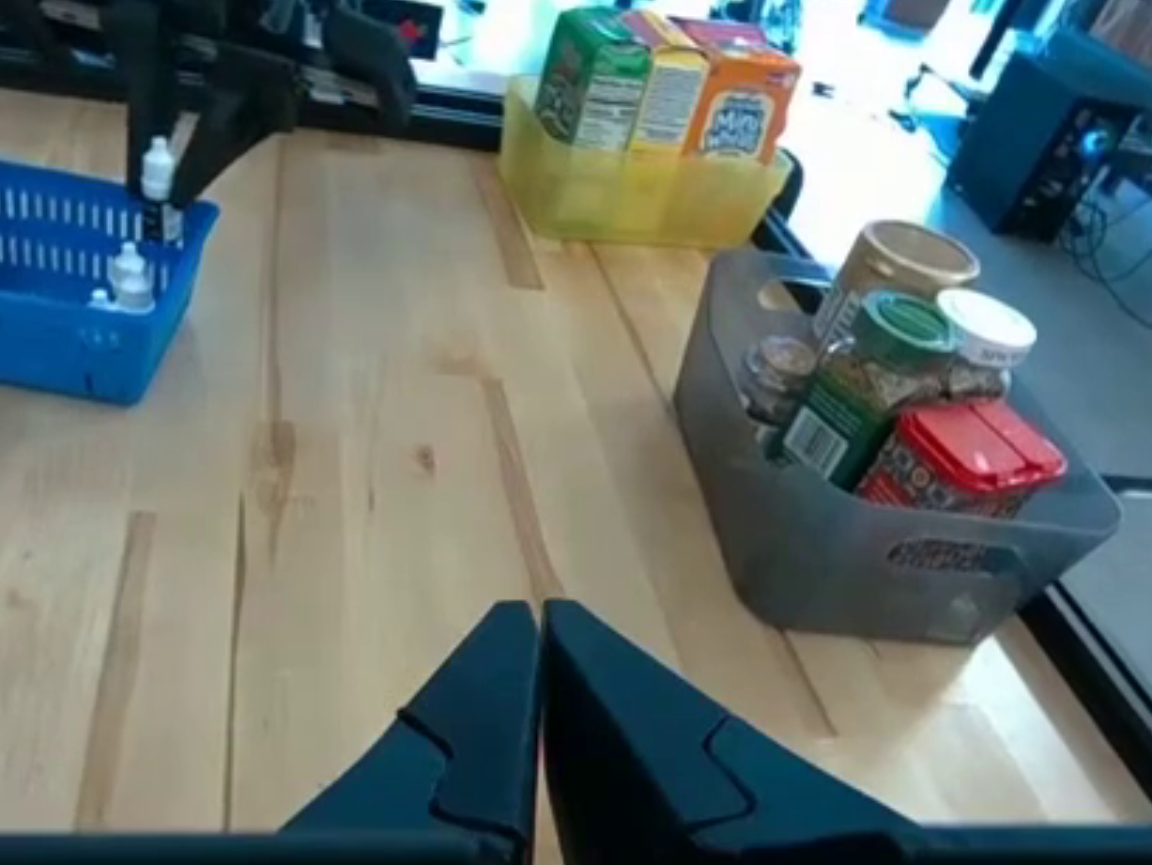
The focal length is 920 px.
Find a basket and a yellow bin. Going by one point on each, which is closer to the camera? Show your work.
Basket: pixel (1, 328), depth ≈ 38.5 cm
Yellow bin: pixel (595, 193), depth ≈ 61.1 cm
Depths: 38.5 < 61.1
Closer to the camera: basket
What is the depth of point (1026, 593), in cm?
37.8
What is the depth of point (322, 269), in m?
0.542
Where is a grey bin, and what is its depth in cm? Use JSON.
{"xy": [806, 539], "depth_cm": 36.3}
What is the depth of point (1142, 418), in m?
2.420
